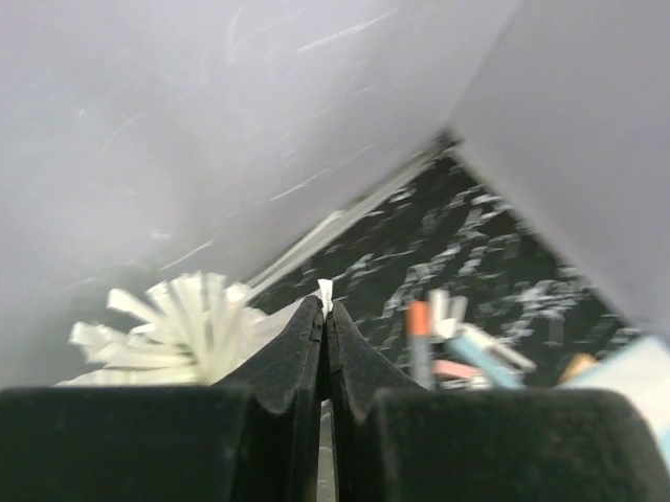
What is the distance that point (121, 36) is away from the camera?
0.20 meters

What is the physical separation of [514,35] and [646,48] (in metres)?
0.15

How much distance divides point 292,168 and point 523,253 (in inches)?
15.75

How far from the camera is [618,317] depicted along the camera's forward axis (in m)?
0.65

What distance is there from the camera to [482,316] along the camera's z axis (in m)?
0.61

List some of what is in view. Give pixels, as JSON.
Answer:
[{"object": "thin white straw", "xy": [325, 293]}]

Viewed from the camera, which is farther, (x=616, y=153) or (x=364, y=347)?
(x=616, y=153)

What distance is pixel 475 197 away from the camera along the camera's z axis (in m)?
0.69

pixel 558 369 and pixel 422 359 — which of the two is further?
pixel 558 369

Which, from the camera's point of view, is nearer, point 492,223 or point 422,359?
point 422,359

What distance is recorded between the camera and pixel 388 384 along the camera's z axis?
0.08m

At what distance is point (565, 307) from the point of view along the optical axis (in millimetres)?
644

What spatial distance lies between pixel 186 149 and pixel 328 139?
18.1cm

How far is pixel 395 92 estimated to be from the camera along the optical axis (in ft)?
1.57

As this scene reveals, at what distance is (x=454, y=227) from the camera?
66.4cm

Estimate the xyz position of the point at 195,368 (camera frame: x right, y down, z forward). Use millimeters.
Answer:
(-119, 101, 384)

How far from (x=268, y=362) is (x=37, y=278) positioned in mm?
273

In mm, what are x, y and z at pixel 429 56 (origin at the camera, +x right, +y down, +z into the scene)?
(98, -200, 467)
